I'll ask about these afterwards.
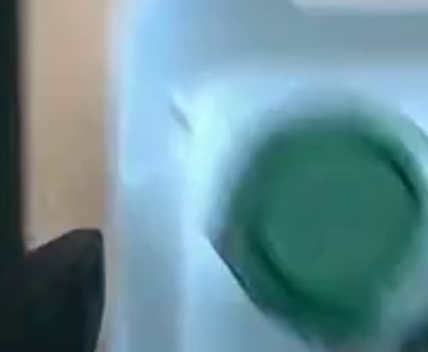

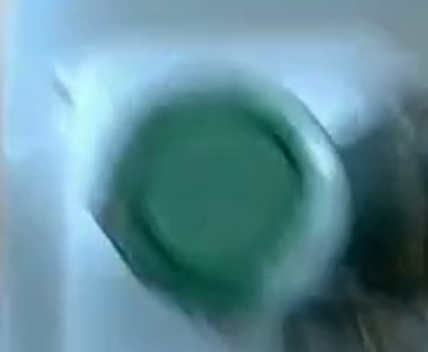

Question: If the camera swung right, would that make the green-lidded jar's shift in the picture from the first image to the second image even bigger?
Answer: yes

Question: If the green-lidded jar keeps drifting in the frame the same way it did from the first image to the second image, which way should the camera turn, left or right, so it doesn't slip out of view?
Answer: left

